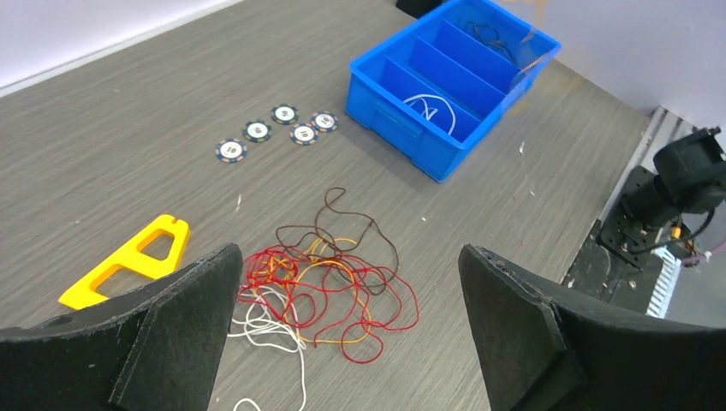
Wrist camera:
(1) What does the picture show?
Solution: A gripper's two dark jaws above a grey surface with tangled colored cords, a yellow plastic piece, some poker chips and a blue divided bin.
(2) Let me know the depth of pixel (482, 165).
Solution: 22.4 inches.
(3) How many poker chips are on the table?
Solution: Five
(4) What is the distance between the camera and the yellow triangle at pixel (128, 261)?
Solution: Somewhere near 15.3 inches.
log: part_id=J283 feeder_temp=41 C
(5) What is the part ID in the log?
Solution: J283
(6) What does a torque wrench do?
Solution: It tightens a bolt or nut to a set torque.
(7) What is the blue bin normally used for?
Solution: Storing and sorting small items
